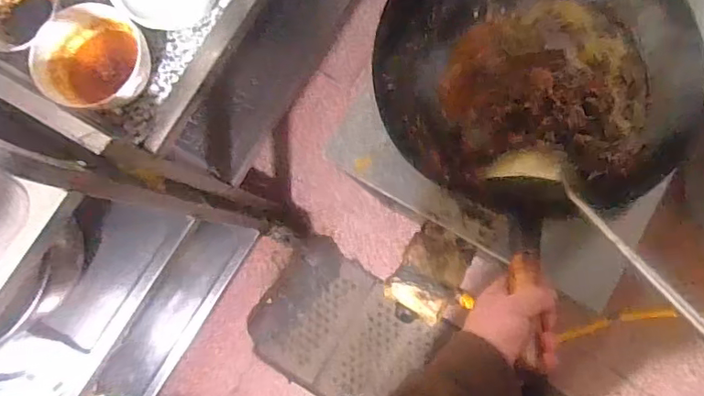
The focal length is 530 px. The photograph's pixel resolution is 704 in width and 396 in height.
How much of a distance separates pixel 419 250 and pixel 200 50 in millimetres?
437

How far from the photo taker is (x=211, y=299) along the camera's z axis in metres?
1.300

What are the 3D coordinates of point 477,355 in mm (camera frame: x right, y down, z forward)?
(103, 128, 425)

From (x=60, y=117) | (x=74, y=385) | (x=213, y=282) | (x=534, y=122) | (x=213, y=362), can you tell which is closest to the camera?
(x=534, y=122)

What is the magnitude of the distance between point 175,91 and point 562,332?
96.0 cm

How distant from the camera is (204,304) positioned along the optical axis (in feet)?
4.259

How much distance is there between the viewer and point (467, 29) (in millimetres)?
706

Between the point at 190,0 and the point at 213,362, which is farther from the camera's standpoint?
the point at 213,362

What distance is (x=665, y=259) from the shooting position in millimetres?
1250

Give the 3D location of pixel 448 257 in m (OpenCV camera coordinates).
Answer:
(0.141, 0.084, 0.754)

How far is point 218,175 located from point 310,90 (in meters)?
0.407

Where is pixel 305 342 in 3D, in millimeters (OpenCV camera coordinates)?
(-105, 358, 1374)

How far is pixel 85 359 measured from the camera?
96.0cm

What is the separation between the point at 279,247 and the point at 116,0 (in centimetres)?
73.9

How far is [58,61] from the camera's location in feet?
2.698

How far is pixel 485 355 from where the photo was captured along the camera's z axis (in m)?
0.429

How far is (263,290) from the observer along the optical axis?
1.428 m

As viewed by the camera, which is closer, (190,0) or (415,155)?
(415,155)

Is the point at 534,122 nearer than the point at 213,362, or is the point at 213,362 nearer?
the point at 534,122

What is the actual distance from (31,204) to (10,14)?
0.368 meters

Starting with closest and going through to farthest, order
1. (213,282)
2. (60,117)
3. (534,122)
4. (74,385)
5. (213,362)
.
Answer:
(534,122), (60,117), (74,385), (213,282), (213,362)

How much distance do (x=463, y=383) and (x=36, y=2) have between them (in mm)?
884

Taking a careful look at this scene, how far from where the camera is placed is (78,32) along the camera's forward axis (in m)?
0.834
